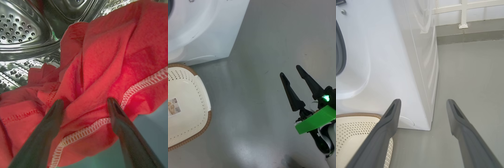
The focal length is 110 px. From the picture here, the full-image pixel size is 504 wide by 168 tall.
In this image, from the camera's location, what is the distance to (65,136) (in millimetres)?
98

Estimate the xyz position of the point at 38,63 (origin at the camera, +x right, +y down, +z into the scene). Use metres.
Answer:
(-0.130, -0.059, 0.332)

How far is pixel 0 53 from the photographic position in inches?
12.16

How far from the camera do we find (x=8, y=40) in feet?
0.978

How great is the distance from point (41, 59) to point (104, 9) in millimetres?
214

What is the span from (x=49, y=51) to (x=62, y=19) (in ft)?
0.307

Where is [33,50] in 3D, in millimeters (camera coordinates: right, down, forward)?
(-144, -93, 326)

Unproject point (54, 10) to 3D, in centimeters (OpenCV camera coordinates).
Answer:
(-6.9, -17.4, 26.6)

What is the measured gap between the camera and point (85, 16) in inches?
11.69

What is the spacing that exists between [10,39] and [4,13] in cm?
6.4

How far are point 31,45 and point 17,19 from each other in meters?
0.068

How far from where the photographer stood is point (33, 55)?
0.330 meters

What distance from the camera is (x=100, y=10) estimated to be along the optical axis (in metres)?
0.283

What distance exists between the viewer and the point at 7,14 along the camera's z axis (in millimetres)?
253

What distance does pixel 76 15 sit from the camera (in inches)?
11.50

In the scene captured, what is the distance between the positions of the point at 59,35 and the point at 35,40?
0.210 feet

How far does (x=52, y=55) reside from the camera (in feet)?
1.081
